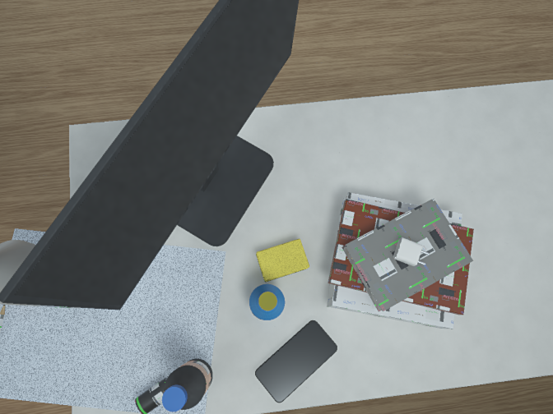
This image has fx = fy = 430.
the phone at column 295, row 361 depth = 78.7 cm
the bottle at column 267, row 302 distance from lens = 69.8 cm
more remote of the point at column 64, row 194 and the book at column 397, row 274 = the point at column 64, row 194
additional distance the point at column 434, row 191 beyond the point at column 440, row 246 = 13.3 cm
